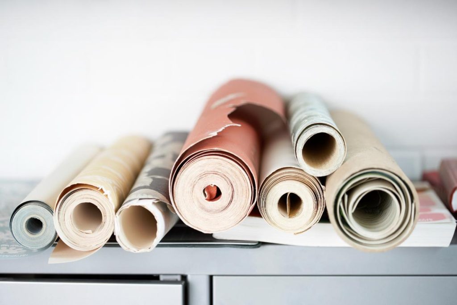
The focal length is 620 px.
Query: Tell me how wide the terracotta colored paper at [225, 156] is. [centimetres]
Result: 8.6 cm
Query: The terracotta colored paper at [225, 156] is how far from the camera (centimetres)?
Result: 68.2 cm
